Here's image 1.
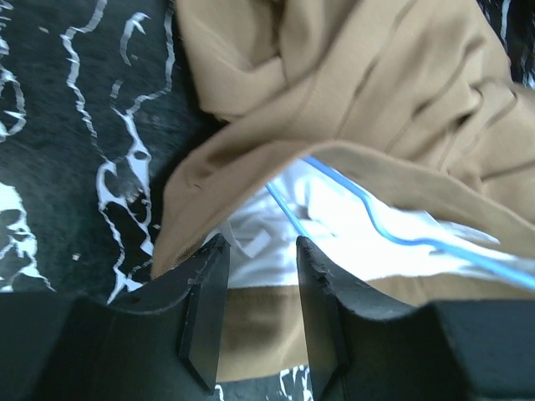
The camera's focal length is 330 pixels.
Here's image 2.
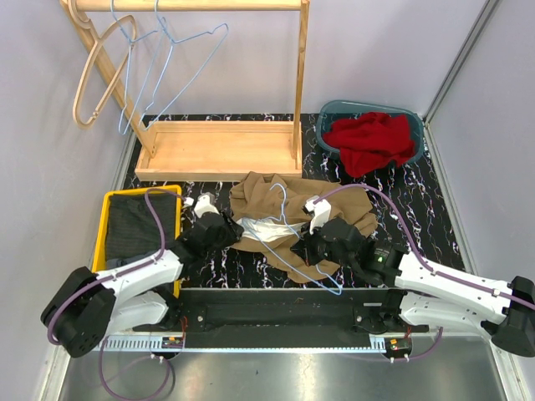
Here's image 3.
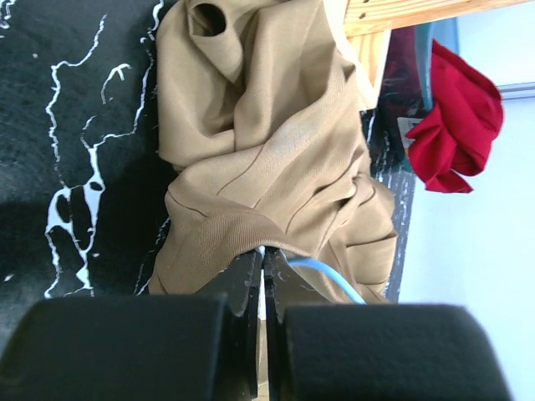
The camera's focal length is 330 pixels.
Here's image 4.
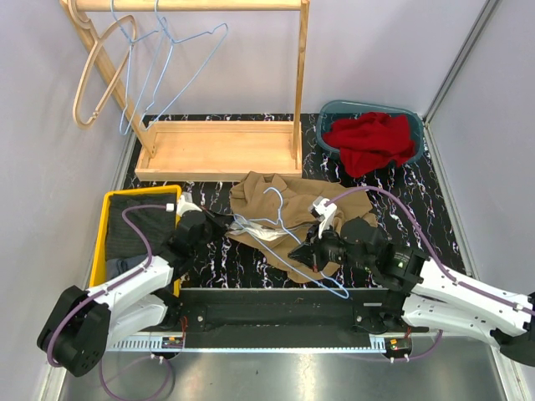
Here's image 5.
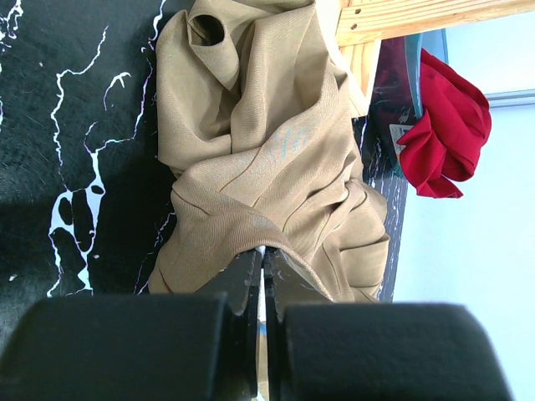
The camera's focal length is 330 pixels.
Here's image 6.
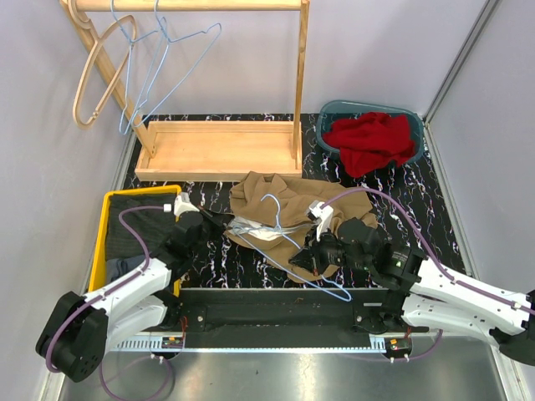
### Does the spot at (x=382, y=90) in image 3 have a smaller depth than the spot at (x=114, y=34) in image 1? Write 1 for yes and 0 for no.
0

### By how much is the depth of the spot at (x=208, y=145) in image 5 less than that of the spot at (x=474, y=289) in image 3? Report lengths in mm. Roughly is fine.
499 millimetres

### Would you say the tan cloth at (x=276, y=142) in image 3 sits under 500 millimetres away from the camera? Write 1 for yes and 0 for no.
1

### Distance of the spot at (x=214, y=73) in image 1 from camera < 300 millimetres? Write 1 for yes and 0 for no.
1

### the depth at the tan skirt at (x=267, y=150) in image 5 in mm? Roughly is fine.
Approx. 218 millimetres

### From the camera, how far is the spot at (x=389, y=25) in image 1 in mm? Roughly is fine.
Approx. 178 millimetres

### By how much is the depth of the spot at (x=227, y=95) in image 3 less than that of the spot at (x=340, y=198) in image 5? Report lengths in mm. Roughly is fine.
57 millimetres

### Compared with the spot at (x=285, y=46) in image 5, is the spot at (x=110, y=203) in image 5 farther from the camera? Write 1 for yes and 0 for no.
0

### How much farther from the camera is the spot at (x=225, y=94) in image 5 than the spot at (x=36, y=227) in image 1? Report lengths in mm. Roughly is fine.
97 millimetres

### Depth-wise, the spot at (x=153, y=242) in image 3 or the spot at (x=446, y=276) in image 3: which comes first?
The spot at (x=153, y=242) in image 3

